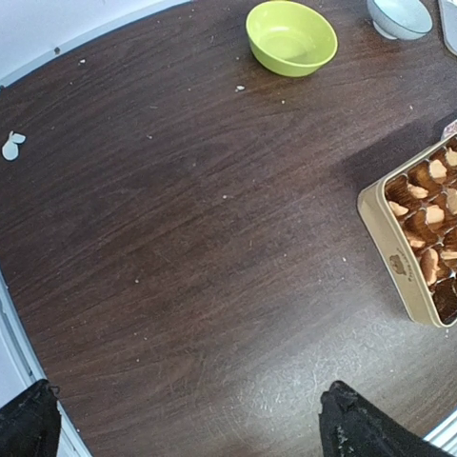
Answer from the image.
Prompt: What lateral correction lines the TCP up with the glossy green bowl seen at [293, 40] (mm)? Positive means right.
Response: 138

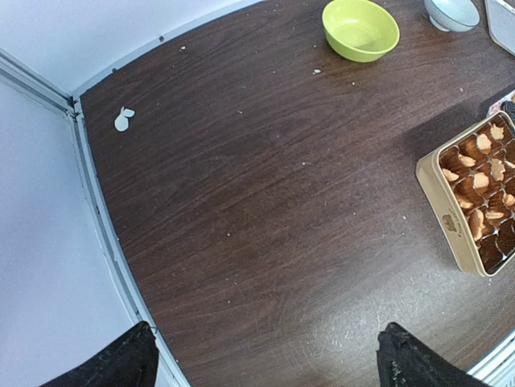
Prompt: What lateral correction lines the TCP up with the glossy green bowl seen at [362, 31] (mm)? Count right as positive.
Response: 148

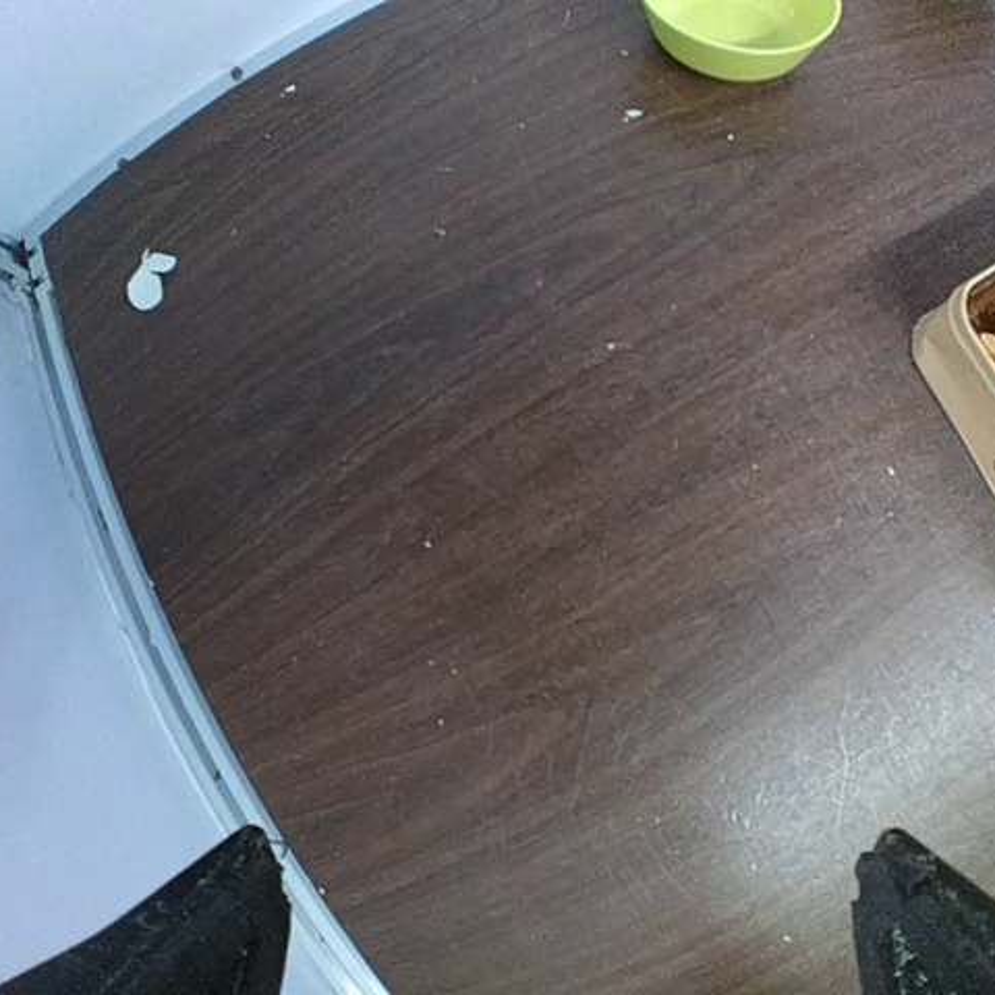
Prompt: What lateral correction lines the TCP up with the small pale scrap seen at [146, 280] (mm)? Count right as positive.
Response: -253

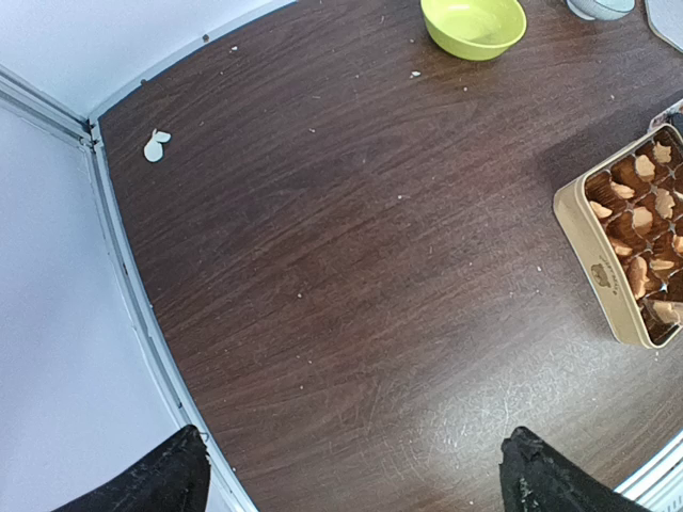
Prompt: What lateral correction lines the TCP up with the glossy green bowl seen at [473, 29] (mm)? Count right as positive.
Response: 135

